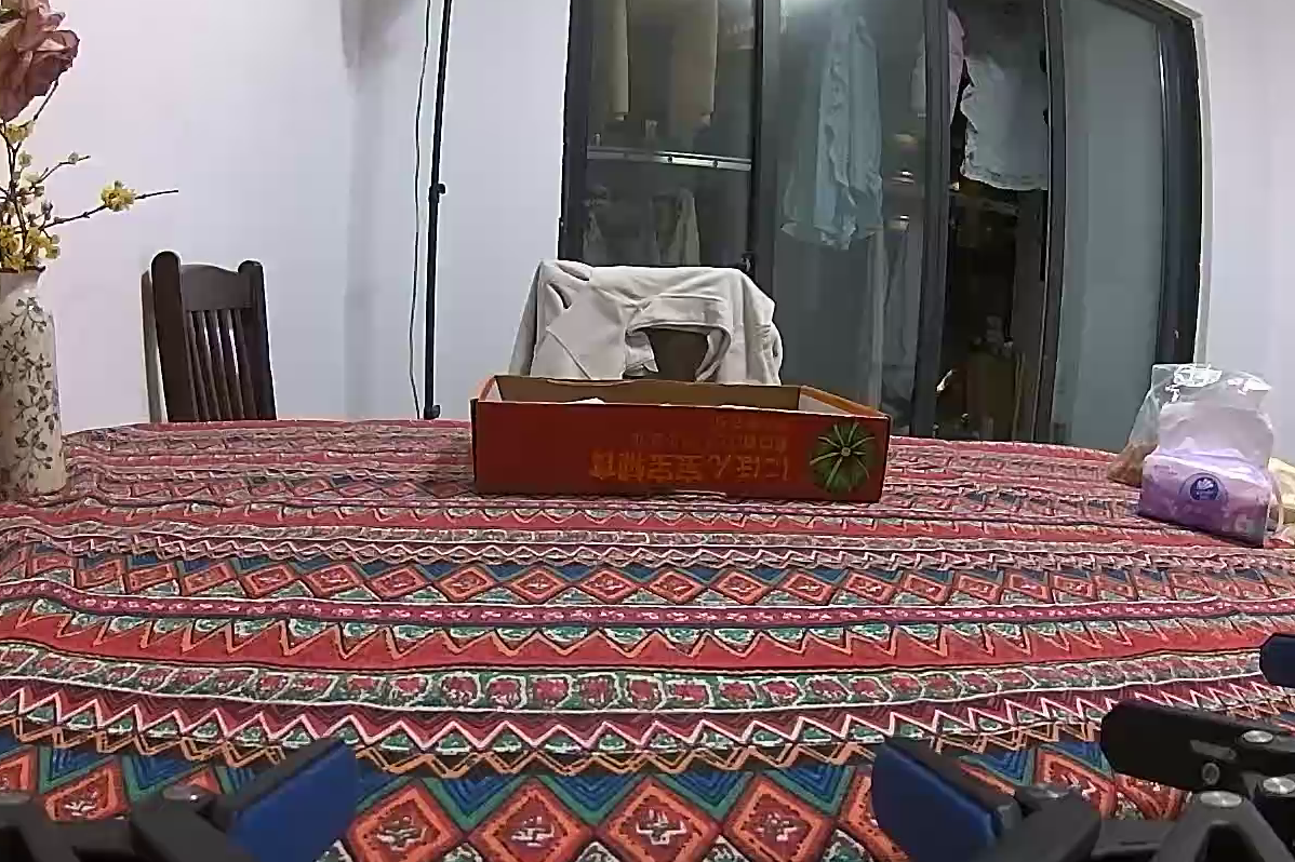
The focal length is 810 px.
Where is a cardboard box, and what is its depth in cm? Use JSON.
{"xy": [543, 438], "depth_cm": 58.4}
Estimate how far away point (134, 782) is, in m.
0.22
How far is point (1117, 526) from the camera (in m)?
0.59
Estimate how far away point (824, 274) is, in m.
2.68
